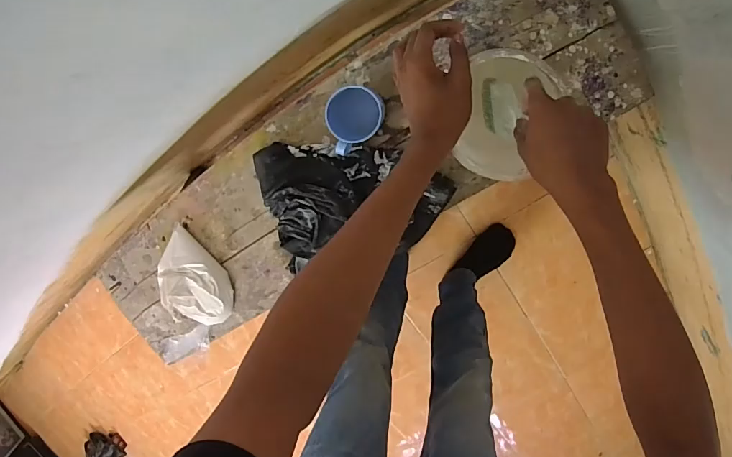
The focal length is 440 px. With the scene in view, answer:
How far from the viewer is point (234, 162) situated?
2.251ft

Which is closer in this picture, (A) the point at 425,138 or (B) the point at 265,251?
(A) the point at 425,138

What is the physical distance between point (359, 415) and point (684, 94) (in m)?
0.68

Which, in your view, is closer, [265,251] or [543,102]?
[543,102]

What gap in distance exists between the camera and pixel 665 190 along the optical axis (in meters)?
0.75

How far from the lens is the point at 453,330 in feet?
3.09

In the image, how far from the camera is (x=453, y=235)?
3.745 feet

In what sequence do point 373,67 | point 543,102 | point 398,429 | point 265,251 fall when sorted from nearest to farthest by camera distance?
1. point 543,102
2. point 373,67
3. point 265,251
4. point 398,429

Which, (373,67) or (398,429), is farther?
(398,429)

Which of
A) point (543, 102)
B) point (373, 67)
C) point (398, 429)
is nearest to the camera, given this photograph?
point (543, 102)

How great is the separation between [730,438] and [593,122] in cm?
130.1

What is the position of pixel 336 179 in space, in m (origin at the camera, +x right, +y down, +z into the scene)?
(-0.041, -0.068, 0.616)

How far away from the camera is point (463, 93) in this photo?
0.42 metres

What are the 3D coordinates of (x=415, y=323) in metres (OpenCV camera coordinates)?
(0.142, 0.276, 1.256)

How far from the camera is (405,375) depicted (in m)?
1.35

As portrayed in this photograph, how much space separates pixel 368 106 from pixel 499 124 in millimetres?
192

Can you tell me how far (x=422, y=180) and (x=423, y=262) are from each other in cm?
78.9

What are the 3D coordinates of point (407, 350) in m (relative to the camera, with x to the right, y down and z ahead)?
(0.123, 0.376, 1.333)

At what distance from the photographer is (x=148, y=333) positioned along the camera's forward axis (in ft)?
2.80

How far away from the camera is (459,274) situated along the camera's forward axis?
3.653 feet

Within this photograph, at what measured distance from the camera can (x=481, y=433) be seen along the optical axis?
26.44 inches

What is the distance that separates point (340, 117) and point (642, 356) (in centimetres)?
48.7

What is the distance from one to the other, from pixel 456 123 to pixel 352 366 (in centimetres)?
47.8
